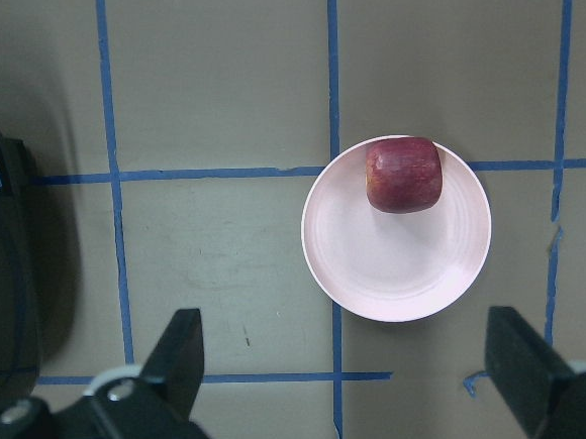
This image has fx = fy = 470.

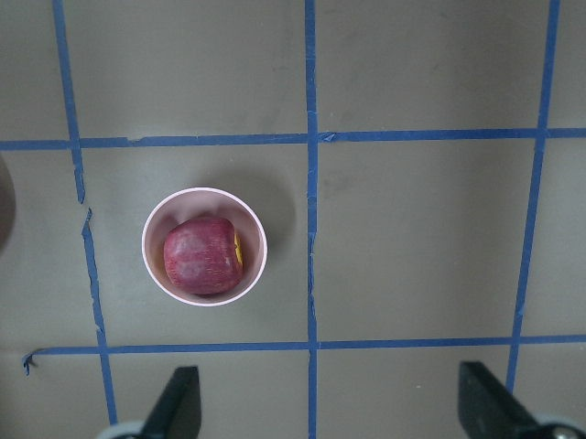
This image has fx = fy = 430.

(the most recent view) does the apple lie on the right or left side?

Left

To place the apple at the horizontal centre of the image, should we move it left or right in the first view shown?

Left

